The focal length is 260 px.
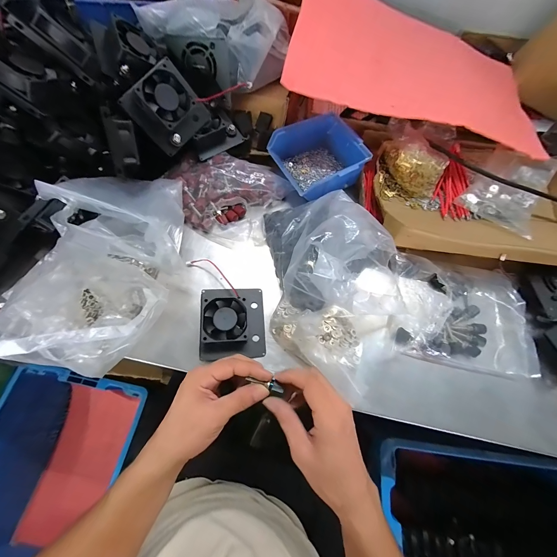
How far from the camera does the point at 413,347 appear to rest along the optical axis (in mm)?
361

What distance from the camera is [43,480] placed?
36.48 inches

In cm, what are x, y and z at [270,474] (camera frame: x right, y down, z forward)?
(-1.5, 34.6, 45.8)

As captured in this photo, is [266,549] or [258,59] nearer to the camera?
[266,549]

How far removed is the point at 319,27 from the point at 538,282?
534mm

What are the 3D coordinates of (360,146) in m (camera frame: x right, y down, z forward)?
(0.135, -0.215, 0.426)

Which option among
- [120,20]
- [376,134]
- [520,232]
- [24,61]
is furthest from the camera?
[376,134]

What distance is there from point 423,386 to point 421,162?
13.43 inches

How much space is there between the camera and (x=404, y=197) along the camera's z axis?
1.500 ft

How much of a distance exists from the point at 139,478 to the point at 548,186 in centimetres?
74.7

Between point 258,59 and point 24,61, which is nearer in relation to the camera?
point 24,61

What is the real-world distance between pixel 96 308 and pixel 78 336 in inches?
3.48

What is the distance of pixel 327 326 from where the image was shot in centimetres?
37.6

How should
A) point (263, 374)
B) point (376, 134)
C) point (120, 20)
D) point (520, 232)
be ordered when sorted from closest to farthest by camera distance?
point (263, 374), point (120, 20), point (520, 232), point (376, 134)

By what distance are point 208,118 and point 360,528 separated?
21.73 inches

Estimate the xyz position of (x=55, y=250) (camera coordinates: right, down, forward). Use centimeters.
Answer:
(-28.7, -3.7, 33.7)

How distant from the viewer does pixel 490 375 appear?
14.07 inches

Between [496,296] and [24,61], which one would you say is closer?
[24,61]

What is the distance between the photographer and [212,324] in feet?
1.132

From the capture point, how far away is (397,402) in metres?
0.337

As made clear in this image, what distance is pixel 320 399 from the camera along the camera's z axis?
0.250m

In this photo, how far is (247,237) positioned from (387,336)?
25.6 centimetres

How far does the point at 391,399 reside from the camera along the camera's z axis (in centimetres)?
33.9
